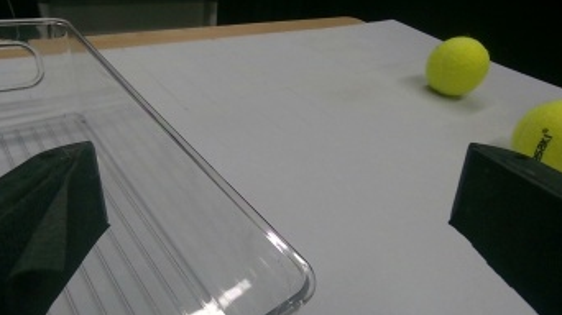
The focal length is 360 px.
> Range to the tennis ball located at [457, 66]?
39.6cm
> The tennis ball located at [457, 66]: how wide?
6.7cm
